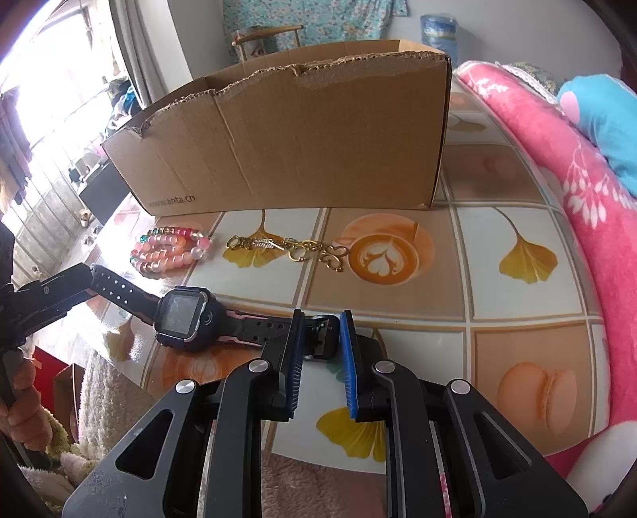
Query: Point to any box, then give the depth in inches.
Result: (299, 140), 4.8 inches
Query: distance camera the tiled table located at (514, 303)
[inches] Leave out the unit.
Result: 3.9
Query: Find the dark smartwatch and give the pixel.
Result: (183, 319)
Query: i need the depth for point (472, 227)
[inches] Leave out the unit.
Result: 5.3
